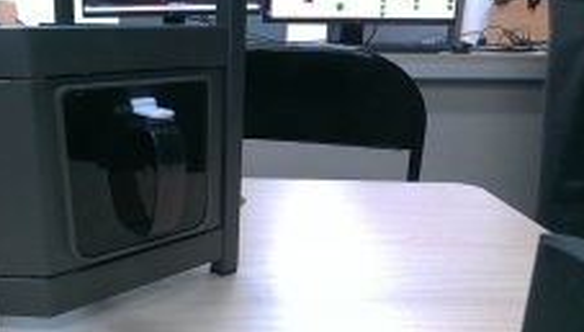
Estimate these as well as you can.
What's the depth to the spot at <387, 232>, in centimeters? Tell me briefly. Seen from the camera, the spot at <387, 232> lies at a depth of 34.1 cm.
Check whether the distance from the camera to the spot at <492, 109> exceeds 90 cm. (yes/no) Yes.
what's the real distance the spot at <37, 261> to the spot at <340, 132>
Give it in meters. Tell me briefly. The distance of the spot at <37, 261> from the spot at <340, 132> is about 0.836 m.
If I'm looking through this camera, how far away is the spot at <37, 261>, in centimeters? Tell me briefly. The range from the camera to the spot at <37, 261> is 17.4 cm.
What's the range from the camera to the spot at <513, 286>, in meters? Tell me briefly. From where the picture was taken, the spot at <513, 286> is about 0.270 m away.
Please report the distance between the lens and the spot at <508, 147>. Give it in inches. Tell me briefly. The depth of the spot at <508, 147> is 66.0 in.
